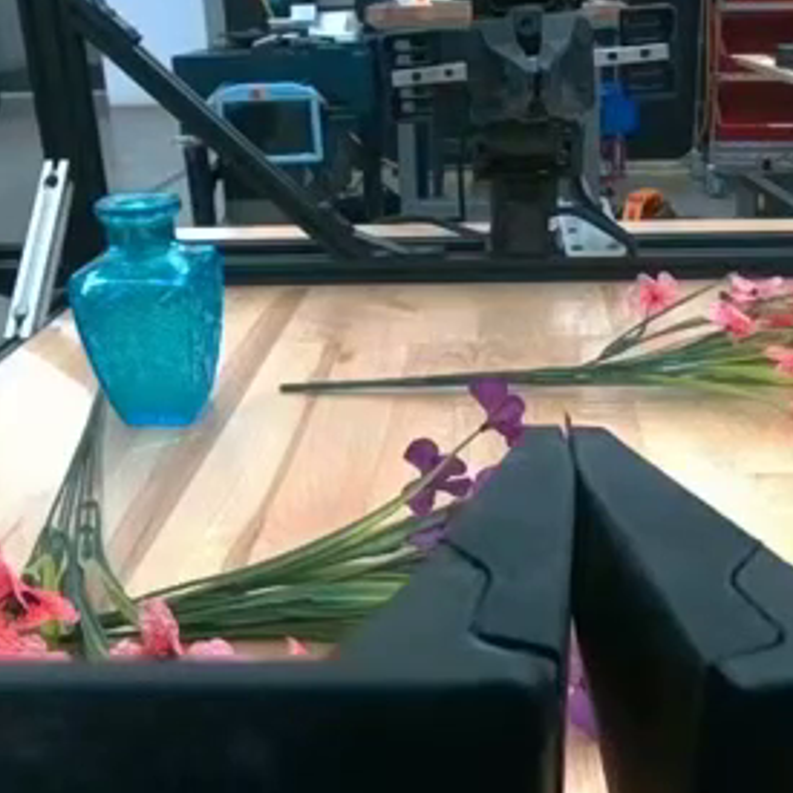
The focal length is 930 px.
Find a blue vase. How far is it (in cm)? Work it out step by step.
Pixel: (148, 286)
Opposite edges: (145, 194), (145, 425)
Size in the image = 425 - 194 = 231 px
Real size ≈ 13.0 cm
Distance from the camera = focal length · real size / size in the image = 930 · 13.0 / 231 = 52.3 cm
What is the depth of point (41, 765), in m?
0.035
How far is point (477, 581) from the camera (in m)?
0.067
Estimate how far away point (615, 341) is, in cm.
61.4
